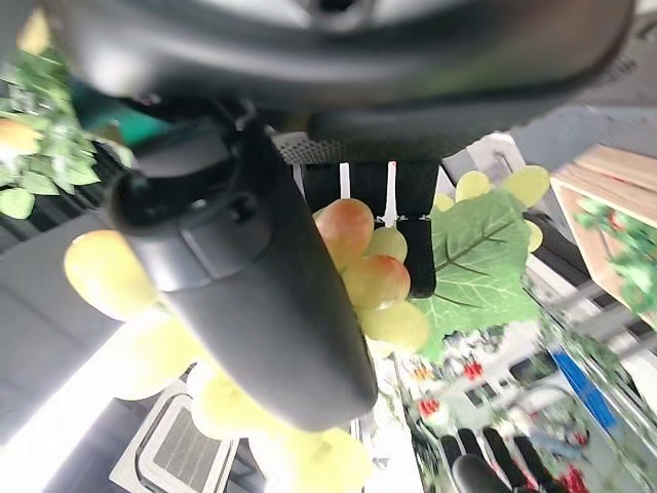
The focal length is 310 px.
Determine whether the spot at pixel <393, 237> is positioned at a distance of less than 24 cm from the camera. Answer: yes
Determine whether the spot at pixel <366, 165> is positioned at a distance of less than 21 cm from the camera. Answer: yes
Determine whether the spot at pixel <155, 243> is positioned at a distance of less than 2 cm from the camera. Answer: no
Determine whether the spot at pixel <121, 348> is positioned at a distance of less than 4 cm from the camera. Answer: no
